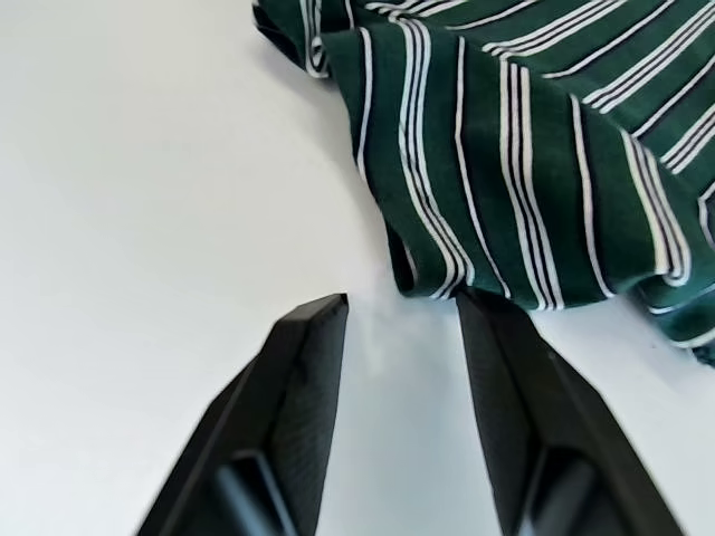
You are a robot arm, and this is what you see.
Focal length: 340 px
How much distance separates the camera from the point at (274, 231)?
118 mm

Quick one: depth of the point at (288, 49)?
136 mm

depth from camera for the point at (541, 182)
106 mm

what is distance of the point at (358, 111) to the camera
114 mm

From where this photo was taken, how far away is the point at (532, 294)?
106 mm

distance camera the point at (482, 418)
74 mm

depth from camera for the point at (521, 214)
107 mm

